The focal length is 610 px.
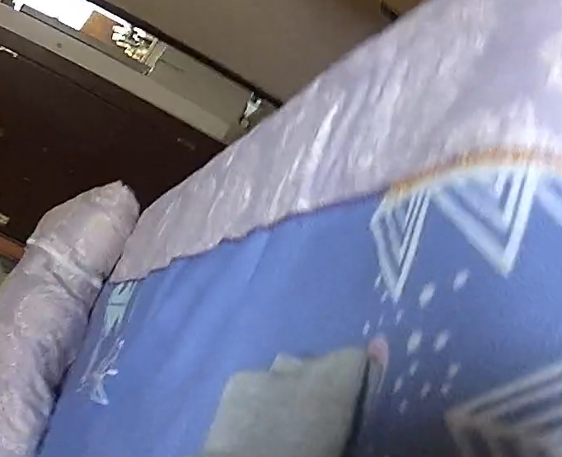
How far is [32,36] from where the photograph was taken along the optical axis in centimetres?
291.1

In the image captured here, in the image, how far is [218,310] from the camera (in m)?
0.41

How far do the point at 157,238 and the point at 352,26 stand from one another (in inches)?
53.58

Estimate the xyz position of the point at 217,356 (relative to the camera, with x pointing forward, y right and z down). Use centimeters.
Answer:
(37.0, -3.9, 7.7)

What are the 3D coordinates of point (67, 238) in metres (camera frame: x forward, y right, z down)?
(1.034, -0.370, 0.008)

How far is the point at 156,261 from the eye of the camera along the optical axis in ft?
2.29

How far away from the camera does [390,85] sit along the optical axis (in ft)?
1.07

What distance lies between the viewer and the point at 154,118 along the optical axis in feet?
10.06

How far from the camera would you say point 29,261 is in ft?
3.42

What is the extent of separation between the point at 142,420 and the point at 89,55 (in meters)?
2.90

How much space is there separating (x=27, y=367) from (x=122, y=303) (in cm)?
31.6

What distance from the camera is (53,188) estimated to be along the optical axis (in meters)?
2.65

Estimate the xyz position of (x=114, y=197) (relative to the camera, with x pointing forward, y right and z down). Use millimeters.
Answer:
(1100, -301, -63)

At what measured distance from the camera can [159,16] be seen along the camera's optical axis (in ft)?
7.42

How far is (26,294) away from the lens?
3.280 ft

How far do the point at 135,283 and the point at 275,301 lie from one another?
0.46 meters
